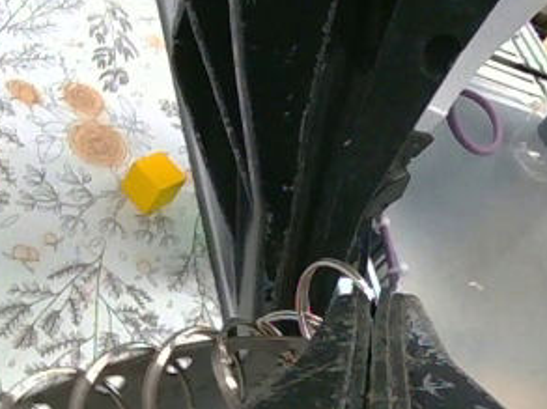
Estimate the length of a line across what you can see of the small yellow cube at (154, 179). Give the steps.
True span ≈ 3.8 cm
Edge pixels: (129, 202), (175, 161)
Span in the image = √((175 − 129)² + (202 − 161)²) = 62 px
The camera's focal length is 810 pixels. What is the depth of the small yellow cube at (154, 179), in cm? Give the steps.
Depth = focal length × true span / span in the image = 810 × 3.8 / 62 = 49.6 cm
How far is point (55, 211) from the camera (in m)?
0.463
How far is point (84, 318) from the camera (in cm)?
42.9
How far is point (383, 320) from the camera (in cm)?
12.5
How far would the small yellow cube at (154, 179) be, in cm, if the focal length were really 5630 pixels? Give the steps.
Depth = focal length × true span / span in the image = 5630 × 3.8 / 62 = 345.1 cm
